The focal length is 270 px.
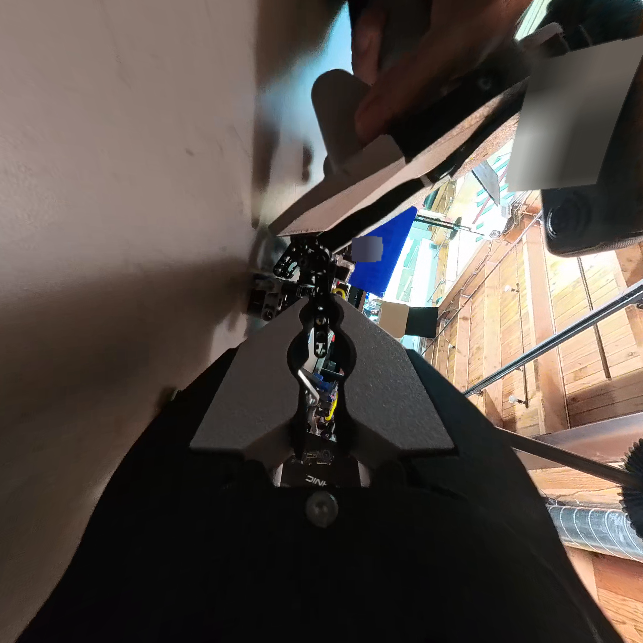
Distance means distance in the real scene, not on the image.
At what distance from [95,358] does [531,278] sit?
5.521 meters

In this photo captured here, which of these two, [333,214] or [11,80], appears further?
[333,214]

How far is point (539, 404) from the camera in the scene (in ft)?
10.986

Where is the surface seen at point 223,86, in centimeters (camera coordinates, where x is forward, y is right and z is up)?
(8.1, -2.9, 7.0)

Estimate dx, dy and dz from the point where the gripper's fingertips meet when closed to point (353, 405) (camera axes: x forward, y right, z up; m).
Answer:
(-0.079, 0.009, -0.037)

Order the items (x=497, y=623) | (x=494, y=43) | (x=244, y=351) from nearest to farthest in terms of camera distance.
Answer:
(x=497, y=623)
(x=244, y=351)
(x=494, y=43)

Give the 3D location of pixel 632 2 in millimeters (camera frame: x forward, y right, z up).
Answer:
(116, 134, 137)

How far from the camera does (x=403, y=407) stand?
7.4 centimetres

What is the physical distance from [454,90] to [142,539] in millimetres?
162

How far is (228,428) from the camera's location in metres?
0.068

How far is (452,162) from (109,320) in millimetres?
182

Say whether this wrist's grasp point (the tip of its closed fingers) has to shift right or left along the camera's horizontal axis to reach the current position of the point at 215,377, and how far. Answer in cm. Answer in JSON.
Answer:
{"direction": "left", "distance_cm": 3.3}

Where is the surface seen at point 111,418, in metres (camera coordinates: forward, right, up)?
(0.076, -0.060, -0.028)

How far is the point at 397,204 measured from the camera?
17.2 centimetres

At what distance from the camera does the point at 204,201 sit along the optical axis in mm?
88

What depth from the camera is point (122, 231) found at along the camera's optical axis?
63 millimetres

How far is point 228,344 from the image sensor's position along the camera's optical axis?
136mm

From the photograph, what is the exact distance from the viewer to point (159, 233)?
0.074 meters

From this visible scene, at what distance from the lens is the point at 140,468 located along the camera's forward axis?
0.196 feet

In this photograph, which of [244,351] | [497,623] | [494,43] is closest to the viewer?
[497,623]

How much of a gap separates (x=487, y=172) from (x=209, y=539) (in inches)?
63.24

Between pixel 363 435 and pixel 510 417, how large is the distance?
5.275 metres

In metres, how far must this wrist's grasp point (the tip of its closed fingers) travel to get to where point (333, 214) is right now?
0.044

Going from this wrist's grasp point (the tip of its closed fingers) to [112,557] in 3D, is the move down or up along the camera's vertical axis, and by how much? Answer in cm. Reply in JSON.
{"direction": "down", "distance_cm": 5.5}

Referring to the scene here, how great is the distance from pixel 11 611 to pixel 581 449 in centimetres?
275.0

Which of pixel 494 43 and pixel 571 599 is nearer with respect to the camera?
pixel 571 599

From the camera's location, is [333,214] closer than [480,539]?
No
